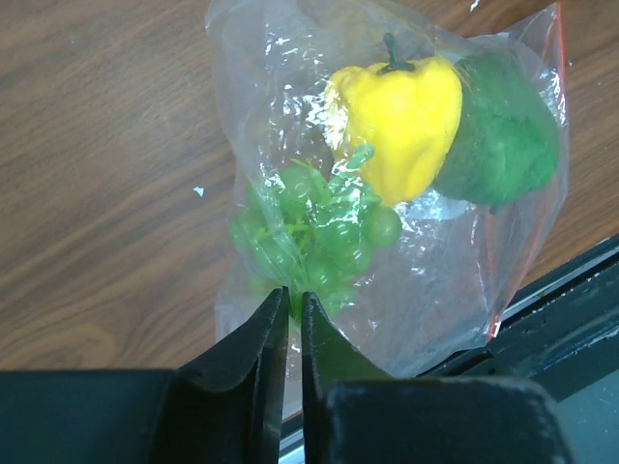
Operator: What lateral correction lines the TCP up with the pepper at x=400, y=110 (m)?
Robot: right: 0.053
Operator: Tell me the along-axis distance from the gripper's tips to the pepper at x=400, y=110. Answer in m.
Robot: 0.098
